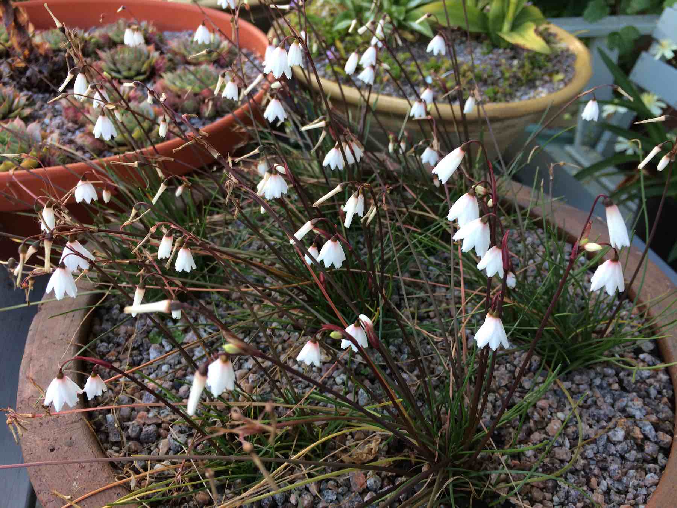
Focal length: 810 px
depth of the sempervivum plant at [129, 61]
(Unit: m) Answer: 0.508 metres
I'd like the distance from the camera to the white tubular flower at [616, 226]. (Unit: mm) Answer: 284 millimetres
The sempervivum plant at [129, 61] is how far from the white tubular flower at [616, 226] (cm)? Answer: 33.9 centimetres
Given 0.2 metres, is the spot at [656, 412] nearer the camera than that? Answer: nope
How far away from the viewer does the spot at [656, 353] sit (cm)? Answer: 38.0 centimetres
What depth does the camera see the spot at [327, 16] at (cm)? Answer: 56.9 centimetres
